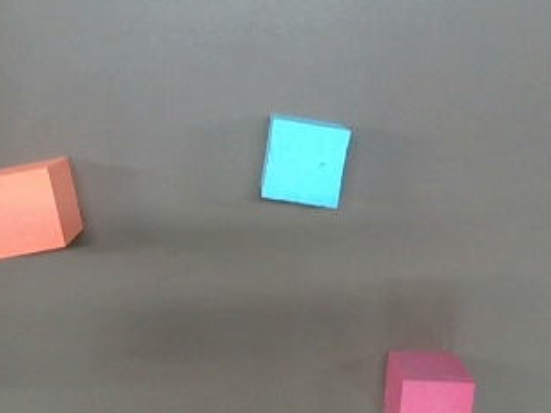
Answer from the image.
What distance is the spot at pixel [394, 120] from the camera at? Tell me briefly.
The camera is 22.2 inches from the spot at pixel [394, 120].
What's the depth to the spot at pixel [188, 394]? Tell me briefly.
About 23.8 inches from the camera.
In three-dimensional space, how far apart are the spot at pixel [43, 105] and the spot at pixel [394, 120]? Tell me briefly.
Around 11.3 inches, point to point.
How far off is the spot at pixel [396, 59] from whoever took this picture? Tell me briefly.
The spot at pixel [396, 59] sits about 21.8 inches away.
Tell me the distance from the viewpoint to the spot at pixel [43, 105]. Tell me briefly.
Looks like 21.6 inches.
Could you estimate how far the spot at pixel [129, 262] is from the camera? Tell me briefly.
Maybe 22.8 inches.
